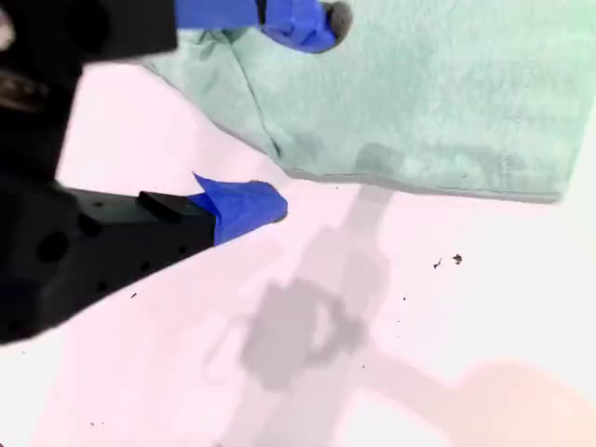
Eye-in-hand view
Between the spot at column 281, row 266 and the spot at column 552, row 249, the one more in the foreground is the spot at column 552, row 249.
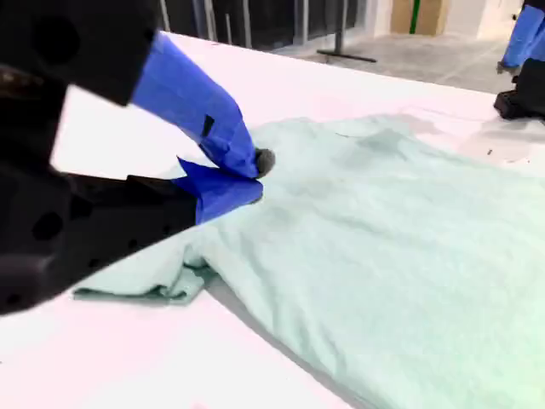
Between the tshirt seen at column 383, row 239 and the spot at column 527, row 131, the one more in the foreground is the tshirt seen at column 383, row 239.
